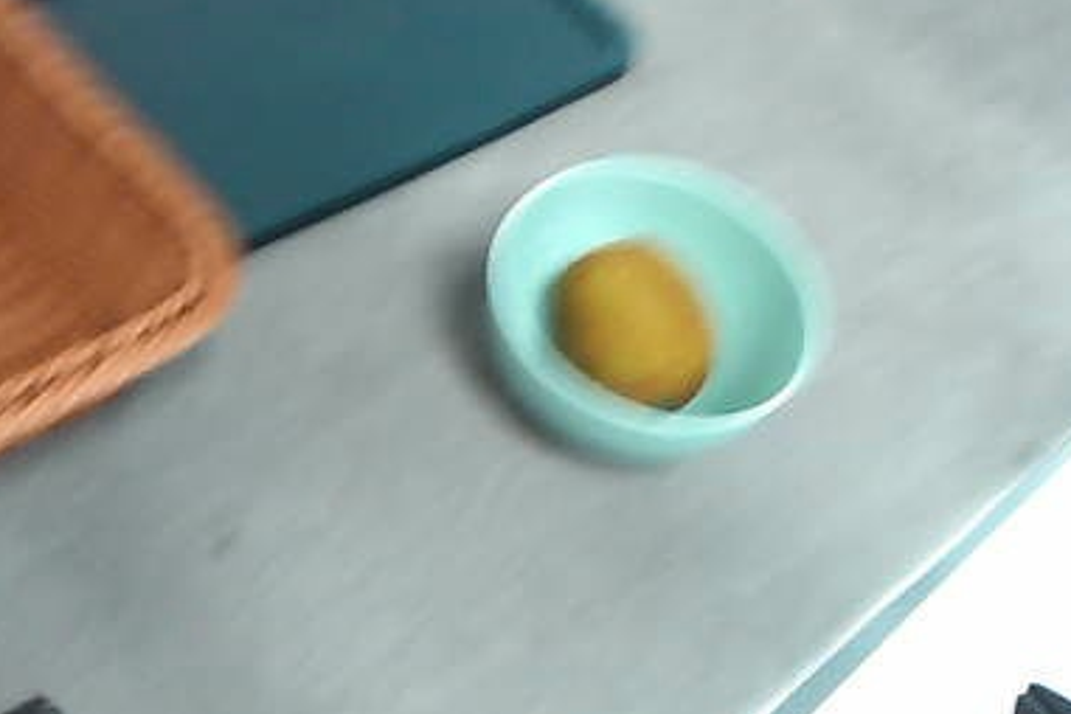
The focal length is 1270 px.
Input: Which word should go in the gap of 'in real life, the yellowish fruit is ___ than the tray at (330, 40)', bigger or smaller?
Output: Smaller
Input: If the yellowish fruit were laid flat and centered on top of the tray at (330, 40), would it overhang the edges?
Output: No
Input: If the hand sits mid-frame, which side of it, left or right, has less room to spare because of the tray at (330, 40)?
Output: Left
